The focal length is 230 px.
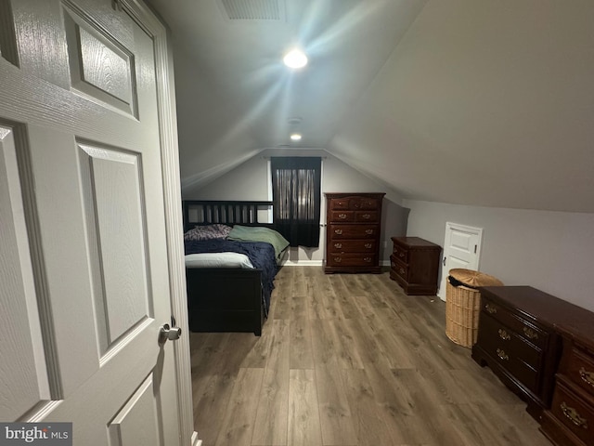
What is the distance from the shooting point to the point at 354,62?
1371 mm

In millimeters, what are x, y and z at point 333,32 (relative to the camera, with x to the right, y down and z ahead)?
(175, -904, 1117)

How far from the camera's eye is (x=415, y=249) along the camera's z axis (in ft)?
10.7

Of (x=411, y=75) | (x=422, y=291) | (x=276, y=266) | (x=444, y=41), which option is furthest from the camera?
(x=276, y=266)

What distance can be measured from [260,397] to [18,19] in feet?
6.66

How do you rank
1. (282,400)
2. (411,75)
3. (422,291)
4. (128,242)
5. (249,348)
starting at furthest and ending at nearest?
1. (422,291)
2. (249,348)
3. (282,400)
4. (411,75)
5. (128,242)

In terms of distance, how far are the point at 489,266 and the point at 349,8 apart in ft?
8.70

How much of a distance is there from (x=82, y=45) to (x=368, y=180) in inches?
169

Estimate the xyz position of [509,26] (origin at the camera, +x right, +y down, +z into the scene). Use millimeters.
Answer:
(775, -717, 857)

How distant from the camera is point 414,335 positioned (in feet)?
7.72

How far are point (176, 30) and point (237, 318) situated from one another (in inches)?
89.7

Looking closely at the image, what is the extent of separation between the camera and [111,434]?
2.15 ft

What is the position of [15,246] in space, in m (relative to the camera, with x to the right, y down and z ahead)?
(-0.51, 0.04, 0.42)

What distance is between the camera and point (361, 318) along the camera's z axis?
2676 millimetres

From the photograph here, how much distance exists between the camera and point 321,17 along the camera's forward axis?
1.02m

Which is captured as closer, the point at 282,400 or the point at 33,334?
the point at 33,334

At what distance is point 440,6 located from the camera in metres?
0.92

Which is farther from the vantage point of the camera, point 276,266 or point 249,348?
point 276,266

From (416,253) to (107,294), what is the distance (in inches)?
135

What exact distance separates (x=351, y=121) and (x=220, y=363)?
254cm

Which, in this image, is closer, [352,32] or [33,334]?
[33,334]

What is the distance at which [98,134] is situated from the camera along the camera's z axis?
61 centimetres

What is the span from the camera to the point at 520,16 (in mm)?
811
